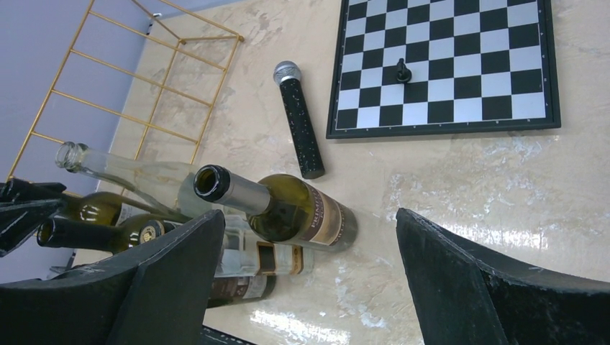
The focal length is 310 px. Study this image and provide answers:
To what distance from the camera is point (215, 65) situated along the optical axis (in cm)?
70.9

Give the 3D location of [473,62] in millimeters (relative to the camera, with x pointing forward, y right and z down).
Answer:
(450, 236, -166)

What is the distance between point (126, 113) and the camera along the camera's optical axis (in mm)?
809

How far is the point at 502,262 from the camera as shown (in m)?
0.082

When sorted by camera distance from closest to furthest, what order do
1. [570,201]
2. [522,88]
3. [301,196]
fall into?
1. [301,196]
2. [570,201]
3. [522,88]

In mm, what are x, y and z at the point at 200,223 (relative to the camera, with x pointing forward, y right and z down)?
(119, -42, 18)

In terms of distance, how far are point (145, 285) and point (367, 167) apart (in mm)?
438

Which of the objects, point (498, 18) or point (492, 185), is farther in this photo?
point (498, 18)

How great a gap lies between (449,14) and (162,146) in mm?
631

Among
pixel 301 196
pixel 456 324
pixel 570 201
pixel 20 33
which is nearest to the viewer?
pixel 456 324

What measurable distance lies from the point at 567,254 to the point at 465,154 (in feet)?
0.547

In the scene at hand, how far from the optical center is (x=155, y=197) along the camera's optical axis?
381mm

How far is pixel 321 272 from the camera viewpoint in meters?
0.479

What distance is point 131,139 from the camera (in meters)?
0.770

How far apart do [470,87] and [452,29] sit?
10.7 cm

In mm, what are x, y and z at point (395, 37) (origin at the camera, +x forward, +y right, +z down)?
(515, 141, -232)

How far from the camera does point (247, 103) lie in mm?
640

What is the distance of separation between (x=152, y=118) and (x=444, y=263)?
806mm

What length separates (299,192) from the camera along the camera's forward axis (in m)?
0.317

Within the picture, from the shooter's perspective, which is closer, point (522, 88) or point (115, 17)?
point (522, 88)

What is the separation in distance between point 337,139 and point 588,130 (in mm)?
335

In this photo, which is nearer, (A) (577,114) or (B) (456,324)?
(B) (456,324)

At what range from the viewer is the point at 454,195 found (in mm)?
431
